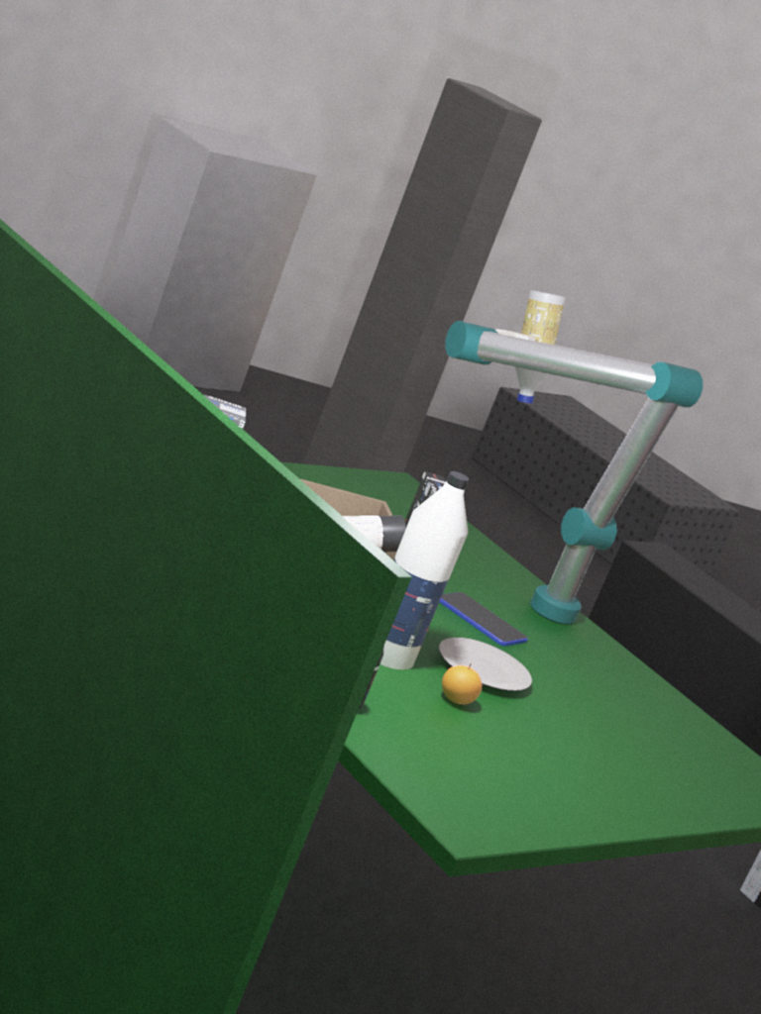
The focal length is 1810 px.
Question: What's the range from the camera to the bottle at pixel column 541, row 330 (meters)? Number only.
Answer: 3.34

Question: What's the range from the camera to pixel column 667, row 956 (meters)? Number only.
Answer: 3.60

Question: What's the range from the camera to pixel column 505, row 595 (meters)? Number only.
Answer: 3.21

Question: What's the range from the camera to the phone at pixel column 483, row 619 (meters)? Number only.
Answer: 3.05

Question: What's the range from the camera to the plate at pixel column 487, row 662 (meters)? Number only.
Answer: 2.89

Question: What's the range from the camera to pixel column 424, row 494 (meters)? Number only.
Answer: 3.11

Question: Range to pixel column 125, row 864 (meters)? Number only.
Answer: 2.33

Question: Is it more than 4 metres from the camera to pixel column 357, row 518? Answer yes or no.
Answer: no

